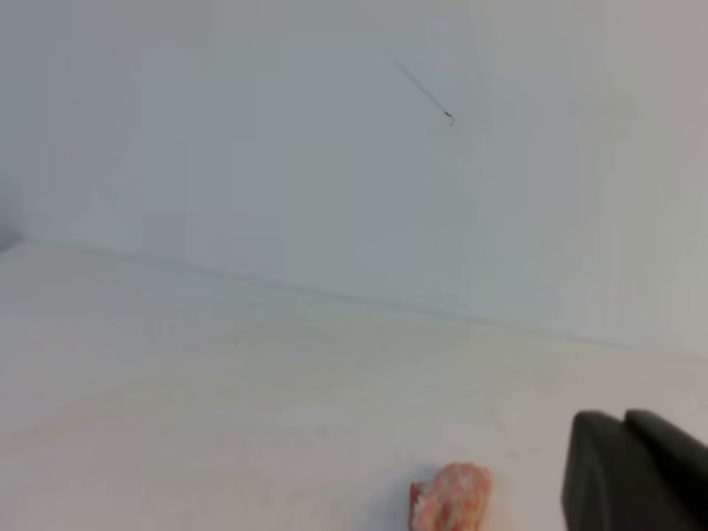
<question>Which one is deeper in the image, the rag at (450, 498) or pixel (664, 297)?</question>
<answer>pixel (664, 297)</answer>
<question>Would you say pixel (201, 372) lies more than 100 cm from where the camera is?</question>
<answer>nope</answer>
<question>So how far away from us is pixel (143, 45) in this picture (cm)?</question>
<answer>60.2 cm</answer>
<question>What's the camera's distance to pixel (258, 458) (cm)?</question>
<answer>47.0 cm</answer>
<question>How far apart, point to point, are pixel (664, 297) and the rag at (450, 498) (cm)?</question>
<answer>26.0 cm</answer>
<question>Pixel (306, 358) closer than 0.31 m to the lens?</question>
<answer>nope</answer>
